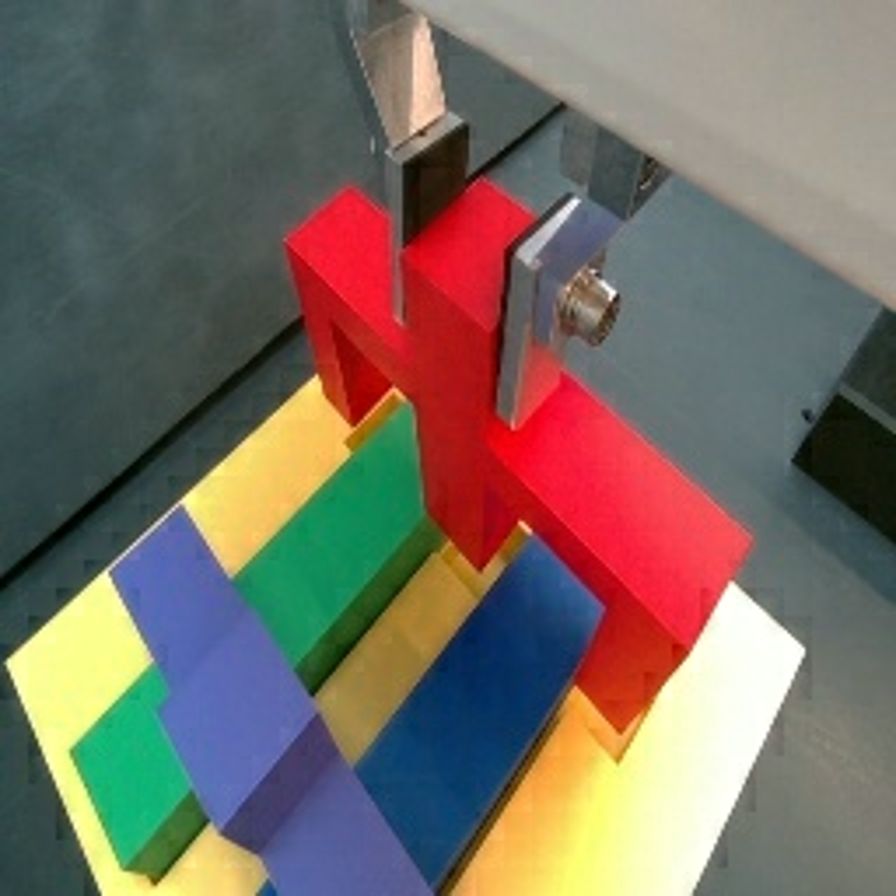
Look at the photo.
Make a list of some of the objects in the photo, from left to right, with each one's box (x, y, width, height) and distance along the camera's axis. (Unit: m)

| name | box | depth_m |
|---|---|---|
| green block | [74, 668, 132, 214] | 0.174 |
| purple block | [112, 508, 133, 182] | 0.189 |
| blue block | [112, 511, 318, 385] | 0.137 |
| purple block | [161, 612, 179, 242] | 0.138 |
| green block | [234, 406, 207, 287] | 0.212 |
| purple block | [262, 756, 168, 140] | 0.156 |
| blue block | [357, 539, 245, 350] | 0.178 |
| yellow board | [455, 584, 350, 312] | 0.193 |

